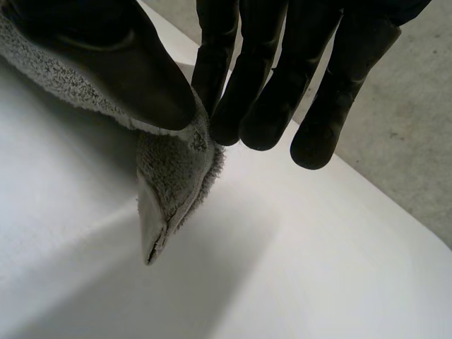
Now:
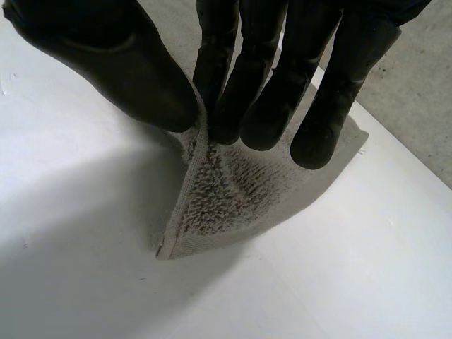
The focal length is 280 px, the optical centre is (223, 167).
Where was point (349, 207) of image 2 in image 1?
[269, 210]
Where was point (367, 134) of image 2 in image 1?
hidden
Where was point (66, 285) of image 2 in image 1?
out of view
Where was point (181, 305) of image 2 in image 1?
[81, 303]
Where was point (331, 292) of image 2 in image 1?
[242, 283]
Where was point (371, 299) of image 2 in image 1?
[284, 286]
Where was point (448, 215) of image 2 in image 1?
[373, 210]
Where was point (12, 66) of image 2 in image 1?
out of view
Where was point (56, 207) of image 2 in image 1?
out of view
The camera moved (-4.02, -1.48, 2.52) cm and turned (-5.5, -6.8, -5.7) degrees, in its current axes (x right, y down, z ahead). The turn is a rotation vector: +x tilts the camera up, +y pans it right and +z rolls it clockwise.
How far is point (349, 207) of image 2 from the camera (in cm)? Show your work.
Match in image 1: (269, 210)
Lens distortion: small
Corrected for the turn = (269, 210) rotated by (5.5, 6.8, 5.7) degrees = (300, 190)
Parallax in x = 300 − 349 = -49 px
Pixels from centre = 300 − 223 = 77 px
Depth = (focal length × move right − pixels from centre × move ahead) ÷ parallax = (280 × (-4.02) − 77 × 2.52) ÷ (-49) = (-1125.6 − 194.04) ÷ (-49) = -1319.64 ÷ (-49) = 26.9 cm
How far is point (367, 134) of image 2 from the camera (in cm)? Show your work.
Match in image 1: hidden, so can't triangulate
Depth by eye ≈ 42.9 cm
